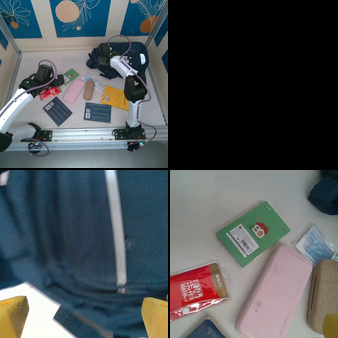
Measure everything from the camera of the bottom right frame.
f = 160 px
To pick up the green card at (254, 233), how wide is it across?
89 mm
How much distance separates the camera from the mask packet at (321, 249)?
378 mm
